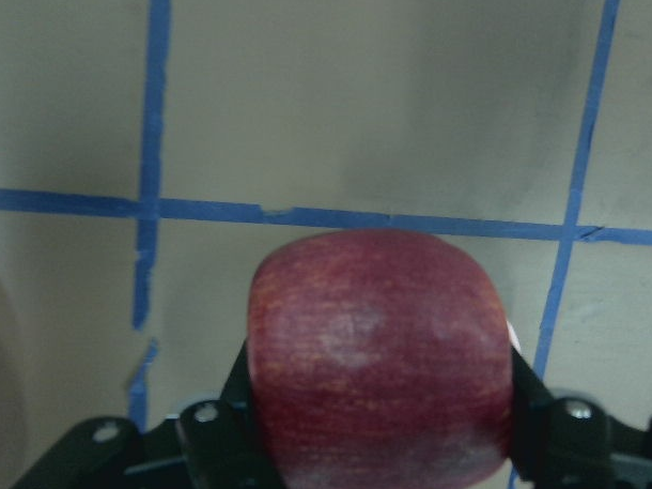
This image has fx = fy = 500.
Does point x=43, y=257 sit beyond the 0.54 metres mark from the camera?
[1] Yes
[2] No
2
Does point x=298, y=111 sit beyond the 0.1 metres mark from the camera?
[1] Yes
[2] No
1
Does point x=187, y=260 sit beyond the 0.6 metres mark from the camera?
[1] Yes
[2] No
2
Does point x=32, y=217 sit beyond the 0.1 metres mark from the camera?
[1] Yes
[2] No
1
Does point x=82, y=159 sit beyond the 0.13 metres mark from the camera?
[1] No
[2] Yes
2
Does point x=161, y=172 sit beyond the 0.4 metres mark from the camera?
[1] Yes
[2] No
2
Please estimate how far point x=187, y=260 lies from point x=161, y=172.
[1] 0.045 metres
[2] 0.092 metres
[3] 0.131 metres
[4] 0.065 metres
1
